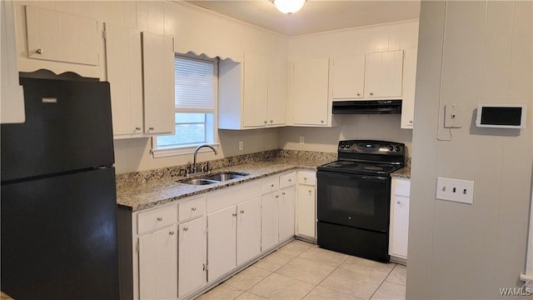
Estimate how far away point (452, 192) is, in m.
1.788
